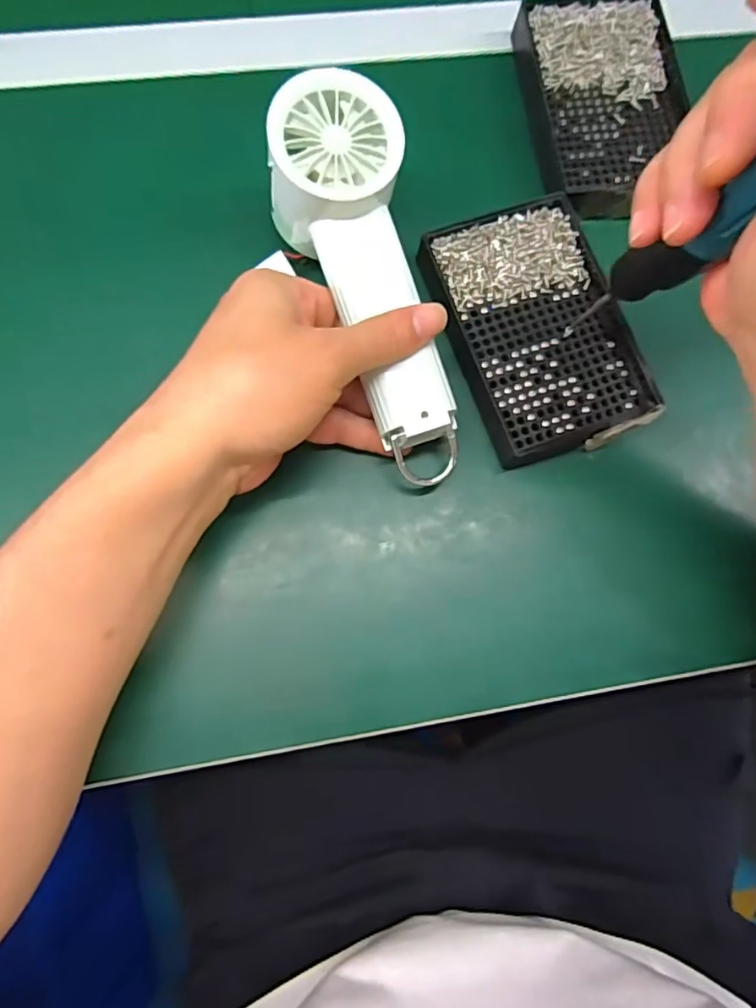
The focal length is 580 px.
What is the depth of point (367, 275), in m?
0.27
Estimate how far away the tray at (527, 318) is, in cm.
32.0
